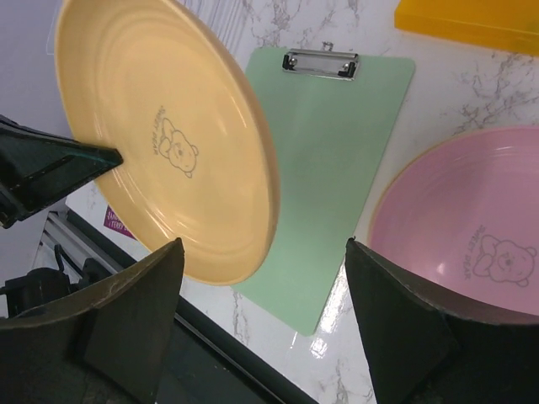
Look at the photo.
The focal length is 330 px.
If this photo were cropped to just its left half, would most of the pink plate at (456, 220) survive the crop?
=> no
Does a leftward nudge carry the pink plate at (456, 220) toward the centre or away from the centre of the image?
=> toward the centre
